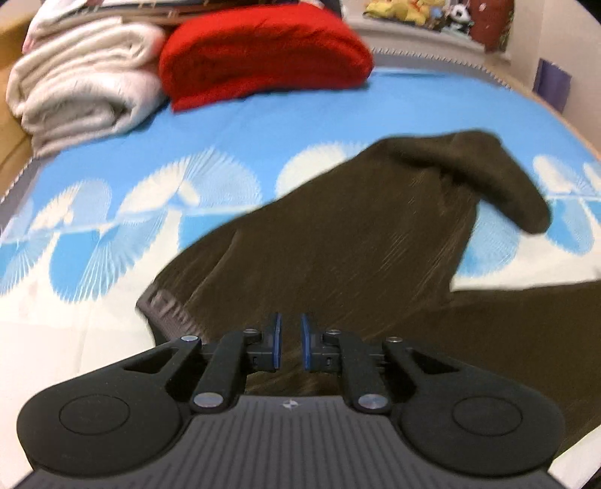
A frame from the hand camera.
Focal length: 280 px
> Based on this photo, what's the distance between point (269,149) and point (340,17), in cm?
59.4 centimetres
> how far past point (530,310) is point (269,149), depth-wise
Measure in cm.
28.0 centimetres
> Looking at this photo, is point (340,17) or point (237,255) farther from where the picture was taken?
point (340,17)
